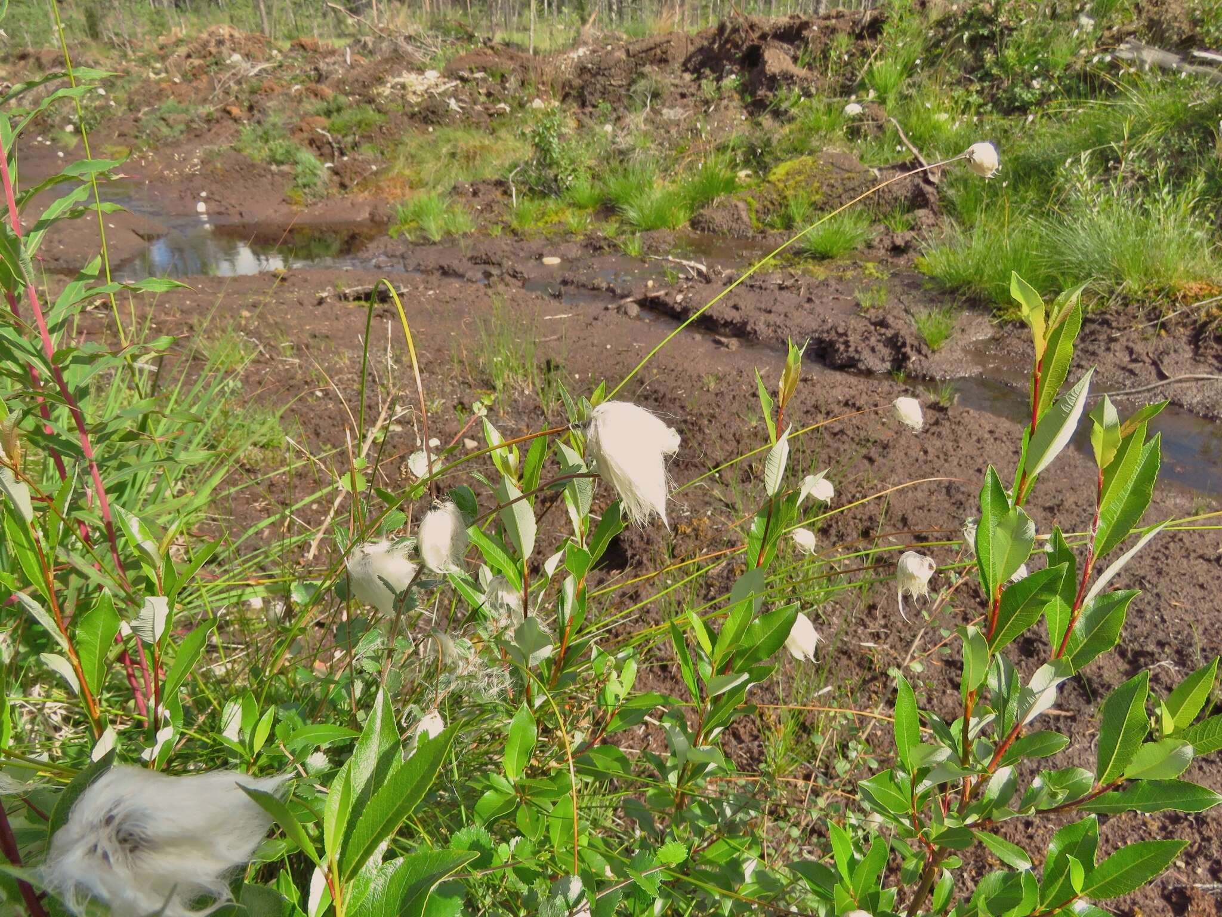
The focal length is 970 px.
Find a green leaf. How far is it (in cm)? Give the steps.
Pixel: (394, 801)
Endpoints: (340, 877), (456, 724)
Size in the image = √((456 - 340)² + (877 - 724)²) = 192 px
Physical size ≈ 4.9 cm
Depth = focal length · physical size / size in the image = 970 · 4.9 / 192 = 24.8 cm
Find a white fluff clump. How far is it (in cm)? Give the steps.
Pixel: (632, 456)
Endpoints: (613, 401), (664, 525)
Size in the image = √((664 - 613)² + (525 - 401)²) = 134 px
Physical size ≈ 4.3 cm
Depth = focal length · physical size / size in the image = 970 · 4.3 / 134 = 31.1 cm
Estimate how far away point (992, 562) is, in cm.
29.6
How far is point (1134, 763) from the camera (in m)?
0.291
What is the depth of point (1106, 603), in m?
0.306
